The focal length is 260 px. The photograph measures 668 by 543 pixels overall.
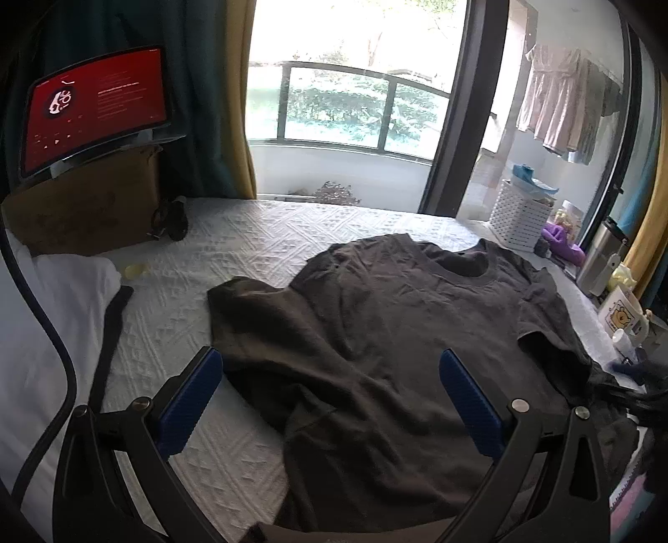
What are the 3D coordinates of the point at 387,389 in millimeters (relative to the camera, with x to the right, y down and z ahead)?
(43, 87, 182)

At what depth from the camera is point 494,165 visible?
173.1cm

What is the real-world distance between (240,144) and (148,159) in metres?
0.146

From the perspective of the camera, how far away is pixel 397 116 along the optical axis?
161.5cm

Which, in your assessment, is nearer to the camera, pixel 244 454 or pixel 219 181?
pixel 244 454

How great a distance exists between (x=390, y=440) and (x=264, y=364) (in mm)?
106

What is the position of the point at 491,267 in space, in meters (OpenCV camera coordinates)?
(0.255, -0.014, 0.357)

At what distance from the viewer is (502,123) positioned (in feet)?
4.975

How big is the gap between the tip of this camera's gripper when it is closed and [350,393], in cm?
5.6

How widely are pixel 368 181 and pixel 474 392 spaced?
187.3 cm

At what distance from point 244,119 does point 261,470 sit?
1.340 feet

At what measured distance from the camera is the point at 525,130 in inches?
41.55

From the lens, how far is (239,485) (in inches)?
4.75

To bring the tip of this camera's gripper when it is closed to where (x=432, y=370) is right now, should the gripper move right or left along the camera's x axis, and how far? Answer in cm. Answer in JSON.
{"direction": "right", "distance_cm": 9.3}

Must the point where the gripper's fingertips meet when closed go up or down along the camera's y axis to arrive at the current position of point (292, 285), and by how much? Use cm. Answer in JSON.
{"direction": "up", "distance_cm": 2.6}

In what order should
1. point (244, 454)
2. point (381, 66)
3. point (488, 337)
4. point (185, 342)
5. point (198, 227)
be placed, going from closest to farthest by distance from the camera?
1. point (244, 454)
2. point (185, 342)
3. point (488, 337)
4. point (198, 227)
5. point (381, 66)

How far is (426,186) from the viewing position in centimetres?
54.6

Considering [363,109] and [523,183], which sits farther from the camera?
[363,109]

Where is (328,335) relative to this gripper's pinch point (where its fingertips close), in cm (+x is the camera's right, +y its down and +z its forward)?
(-0.3, 1.6, 8.6)

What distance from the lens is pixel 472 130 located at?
403 millimetres

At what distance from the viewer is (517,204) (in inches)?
15.23

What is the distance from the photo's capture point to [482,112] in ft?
1.222

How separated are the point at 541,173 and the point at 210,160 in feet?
9.003

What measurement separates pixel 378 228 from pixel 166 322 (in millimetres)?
329

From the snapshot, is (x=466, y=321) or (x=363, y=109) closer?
(x=466, y=321)

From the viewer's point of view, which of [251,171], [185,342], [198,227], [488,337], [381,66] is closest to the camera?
[185,342]

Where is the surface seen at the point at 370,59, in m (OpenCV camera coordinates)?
(0.266, -1.509, 1.302)
